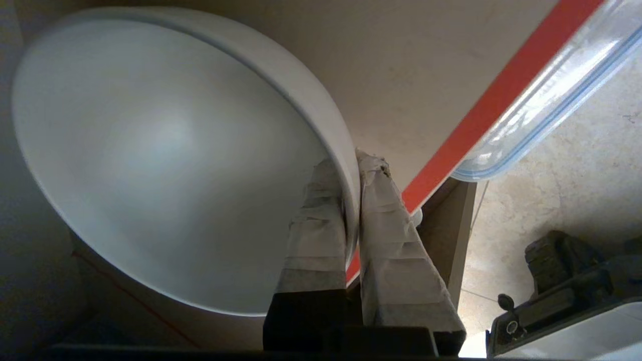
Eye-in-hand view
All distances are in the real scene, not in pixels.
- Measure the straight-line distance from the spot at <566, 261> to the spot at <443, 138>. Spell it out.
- Fifty-eight centimetres.
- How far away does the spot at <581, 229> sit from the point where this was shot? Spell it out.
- Sixty centimetres.
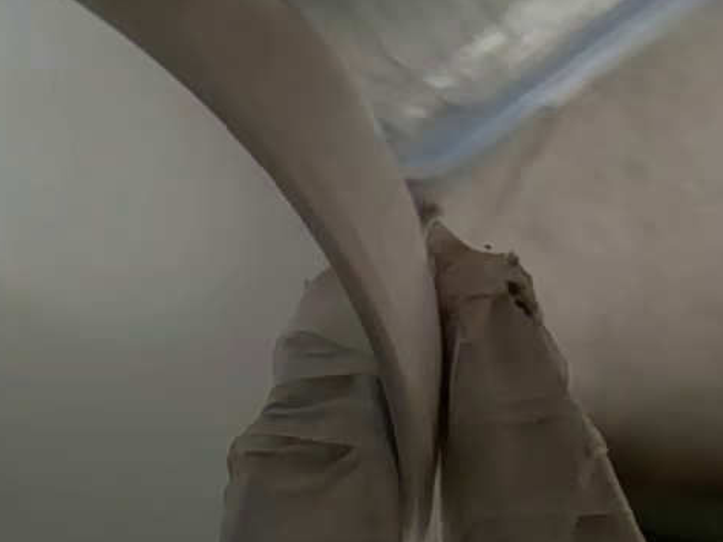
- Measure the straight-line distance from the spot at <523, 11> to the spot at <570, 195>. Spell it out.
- Thirty-three centimetres.
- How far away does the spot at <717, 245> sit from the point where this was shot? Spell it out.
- Sixty-seven centimetres.
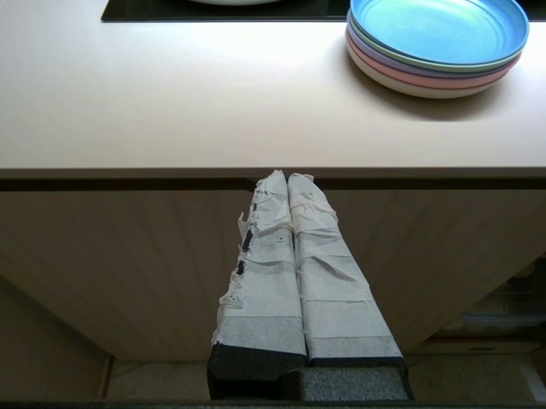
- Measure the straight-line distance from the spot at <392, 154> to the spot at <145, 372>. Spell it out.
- One hundred four centimetres.
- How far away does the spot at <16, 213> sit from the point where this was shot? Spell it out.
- Forty-three centimetres.
